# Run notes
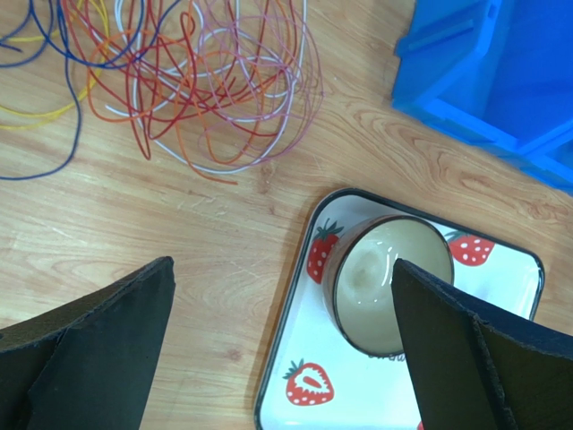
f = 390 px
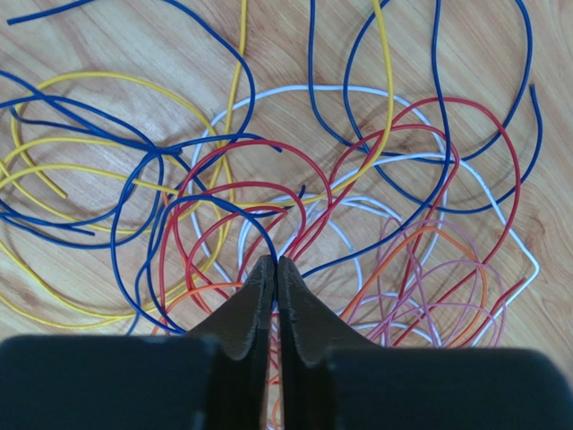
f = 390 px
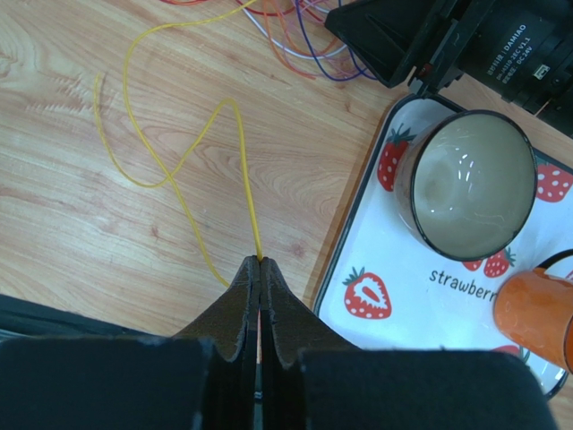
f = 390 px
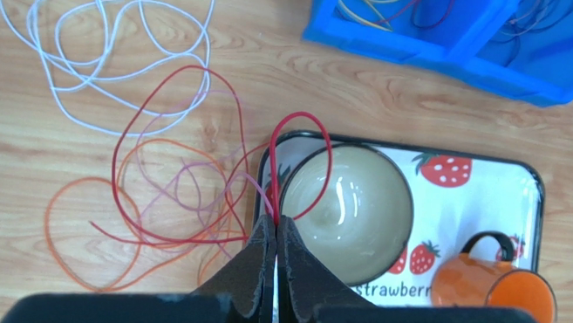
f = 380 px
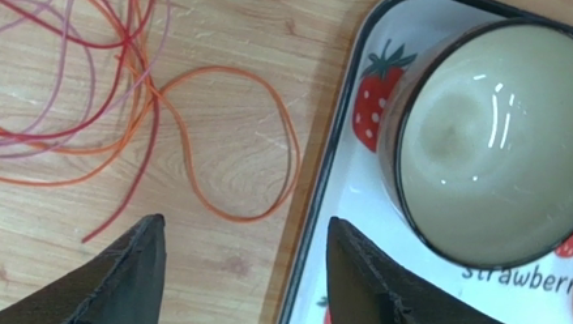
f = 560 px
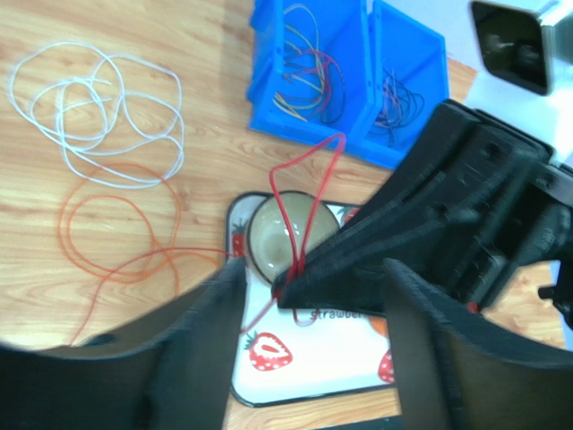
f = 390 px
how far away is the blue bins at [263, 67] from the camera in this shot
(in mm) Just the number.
505
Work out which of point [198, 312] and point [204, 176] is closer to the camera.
point [198, 312]
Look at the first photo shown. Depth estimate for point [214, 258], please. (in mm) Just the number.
346
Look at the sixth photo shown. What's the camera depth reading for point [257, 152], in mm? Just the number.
562
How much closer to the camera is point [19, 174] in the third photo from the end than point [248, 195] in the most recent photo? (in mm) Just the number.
190
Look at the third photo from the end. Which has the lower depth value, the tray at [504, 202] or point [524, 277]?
point [524, 277]
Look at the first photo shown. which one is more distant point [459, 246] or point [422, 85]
point [459, 246]
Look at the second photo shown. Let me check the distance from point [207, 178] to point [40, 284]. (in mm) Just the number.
104
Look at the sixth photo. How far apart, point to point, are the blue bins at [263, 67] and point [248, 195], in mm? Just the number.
167
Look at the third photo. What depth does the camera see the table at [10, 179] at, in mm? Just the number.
285
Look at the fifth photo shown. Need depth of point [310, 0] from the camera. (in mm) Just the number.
313
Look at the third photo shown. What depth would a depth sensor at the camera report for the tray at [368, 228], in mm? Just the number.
385
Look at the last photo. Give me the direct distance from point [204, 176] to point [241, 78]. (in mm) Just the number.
175
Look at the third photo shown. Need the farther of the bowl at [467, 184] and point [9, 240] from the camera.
bowl at [467, 184]
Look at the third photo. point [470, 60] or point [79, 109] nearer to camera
point [470, 60]
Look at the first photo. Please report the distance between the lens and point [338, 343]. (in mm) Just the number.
404
